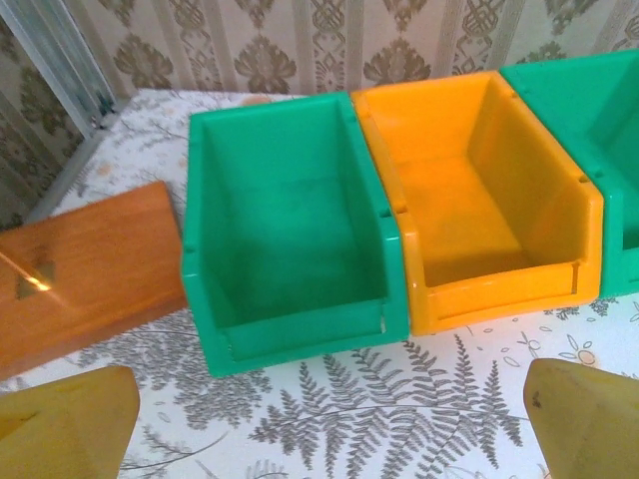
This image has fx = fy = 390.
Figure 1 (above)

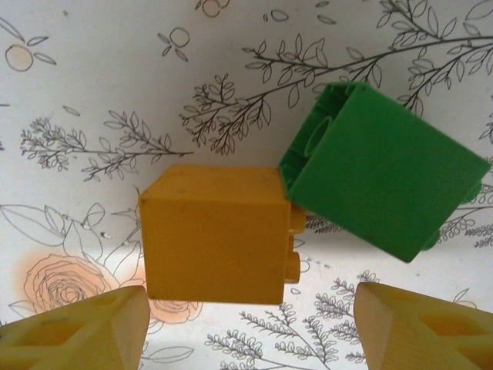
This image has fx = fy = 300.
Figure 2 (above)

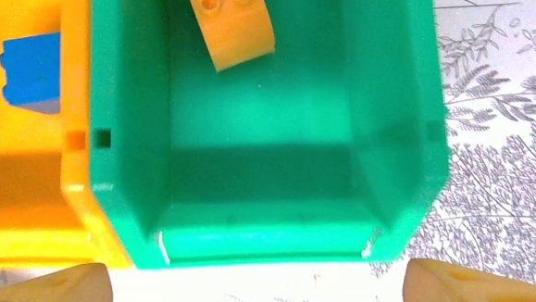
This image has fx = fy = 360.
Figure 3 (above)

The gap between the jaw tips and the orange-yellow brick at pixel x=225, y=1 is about 12.1 centimeters.
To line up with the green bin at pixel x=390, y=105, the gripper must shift right.
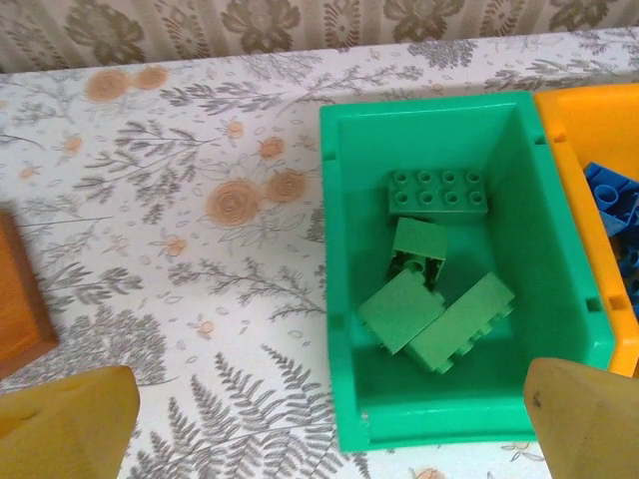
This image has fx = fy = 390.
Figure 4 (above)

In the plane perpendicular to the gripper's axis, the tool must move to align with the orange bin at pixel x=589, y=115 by 15.2 centimeters right and 4.0 centimeters up.
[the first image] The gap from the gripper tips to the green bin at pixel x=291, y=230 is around 23.0 centimeters.
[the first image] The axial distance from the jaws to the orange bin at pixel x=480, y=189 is 24.8 centimeters.
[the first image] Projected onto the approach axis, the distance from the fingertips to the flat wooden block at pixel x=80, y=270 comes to 17.7 centimeters.
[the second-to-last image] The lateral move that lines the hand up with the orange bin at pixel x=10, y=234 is 10.6 centimeters left.
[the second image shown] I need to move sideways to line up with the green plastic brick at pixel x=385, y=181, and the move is 3.1 centimeters right.
